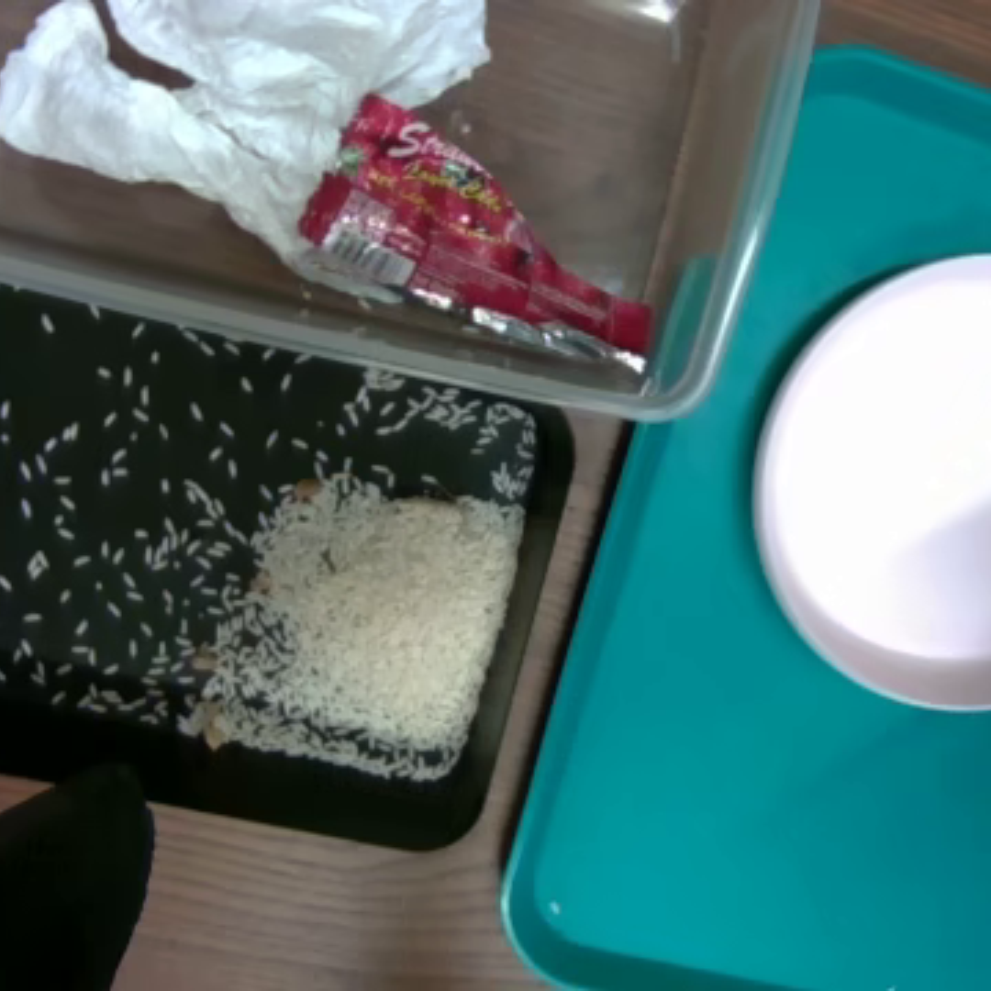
Distance between end-effector fingertips and the red wrapper (inches)? Number only. 10.7
How far ahead along the tool axis is the white plate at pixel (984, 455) from the TCP (inches)? Number only. 11.1
Can you confirm the white plate lies to the right of the end effector? Reply YES or NO. YES
